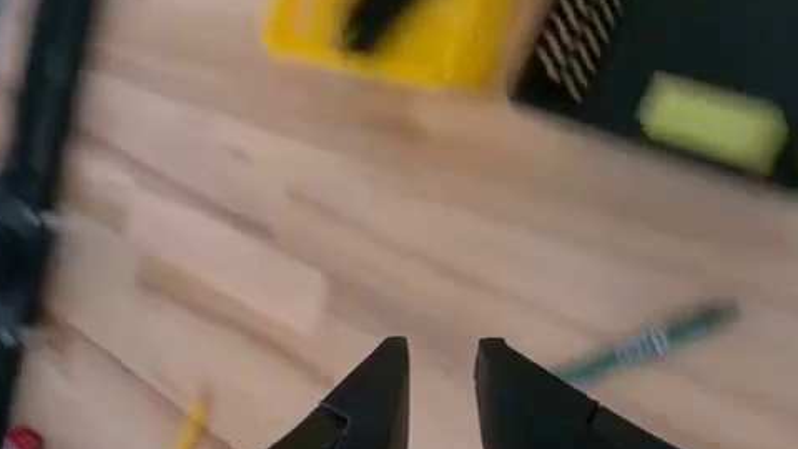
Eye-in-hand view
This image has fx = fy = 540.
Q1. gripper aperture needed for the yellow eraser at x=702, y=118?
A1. 2.8 centimetres

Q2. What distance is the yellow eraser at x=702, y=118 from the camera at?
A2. 21.8 centimetres

